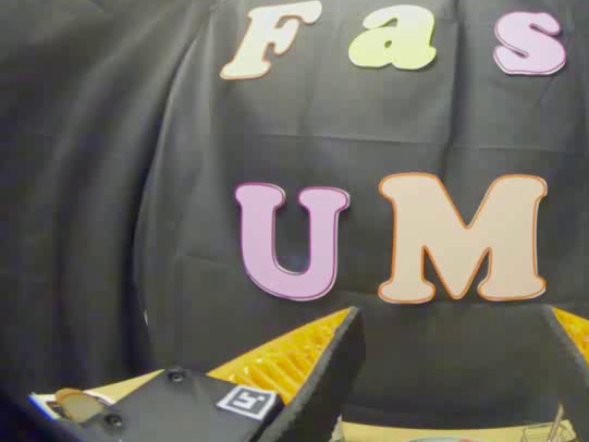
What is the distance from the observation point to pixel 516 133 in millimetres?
588

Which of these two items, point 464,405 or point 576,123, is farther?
point 464,405

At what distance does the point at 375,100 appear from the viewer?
72.2 cm

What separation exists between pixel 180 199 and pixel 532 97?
35.77 inches

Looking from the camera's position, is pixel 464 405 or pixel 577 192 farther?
pixel 464 405

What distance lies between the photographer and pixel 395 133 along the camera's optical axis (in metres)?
0.70

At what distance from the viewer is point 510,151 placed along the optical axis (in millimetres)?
593

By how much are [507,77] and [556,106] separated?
0.433 ft

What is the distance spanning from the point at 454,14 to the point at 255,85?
21.08 inches

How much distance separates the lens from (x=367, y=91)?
2.399 ft

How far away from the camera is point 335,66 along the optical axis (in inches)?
30.26

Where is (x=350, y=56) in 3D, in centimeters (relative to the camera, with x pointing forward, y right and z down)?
(75.1, 10.1, -43.6)

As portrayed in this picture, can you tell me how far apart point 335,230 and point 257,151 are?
28.5cm

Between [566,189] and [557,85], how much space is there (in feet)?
0.91

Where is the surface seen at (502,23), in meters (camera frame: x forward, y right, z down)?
(0.596, 0.432, -0.528)

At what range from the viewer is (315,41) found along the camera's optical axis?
2.625 feet

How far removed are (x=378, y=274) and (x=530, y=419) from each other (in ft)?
1.75

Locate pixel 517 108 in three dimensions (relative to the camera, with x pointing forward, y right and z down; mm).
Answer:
(589, 443, -267)

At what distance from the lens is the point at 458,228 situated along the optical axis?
634mm

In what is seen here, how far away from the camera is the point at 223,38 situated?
931 mm
